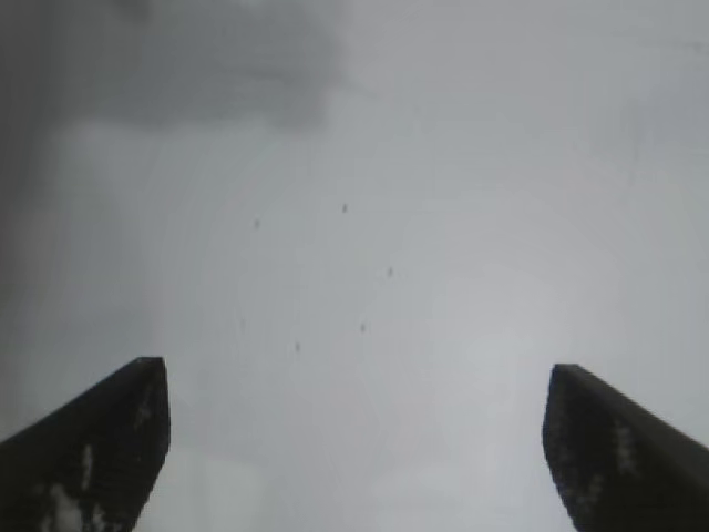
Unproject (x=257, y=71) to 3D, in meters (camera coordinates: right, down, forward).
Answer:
(-0.051, -0.092, 0.287)

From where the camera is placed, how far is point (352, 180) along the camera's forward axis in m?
0.296

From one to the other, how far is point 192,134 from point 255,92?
0.127 feet

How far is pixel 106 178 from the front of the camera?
0.962 feet

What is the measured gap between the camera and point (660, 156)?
29.8cm

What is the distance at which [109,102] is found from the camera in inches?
11.33

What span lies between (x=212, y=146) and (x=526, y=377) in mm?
210

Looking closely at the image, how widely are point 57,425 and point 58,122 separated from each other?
0.801 feet

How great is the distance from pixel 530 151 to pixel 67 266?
0.816 feet

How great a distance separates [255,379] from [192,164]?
12.0 centimetres

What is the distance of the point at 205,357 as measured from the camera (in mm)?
310

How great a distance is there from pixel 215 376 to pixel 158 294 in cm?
5.4

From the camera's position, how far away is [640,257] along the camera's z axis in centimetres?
30.6

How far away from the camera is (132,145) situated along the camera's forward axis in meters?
0.291

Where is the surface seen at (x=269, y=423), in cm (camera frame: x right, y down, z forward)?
(-4.9, 9.5, 31.8)

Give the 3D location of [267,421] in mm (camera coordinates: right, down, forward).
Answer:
(-50, 94, 317)

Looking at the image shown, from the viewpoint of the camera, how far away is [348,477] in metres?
0.324

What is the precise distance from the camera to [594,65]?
0.952 ft
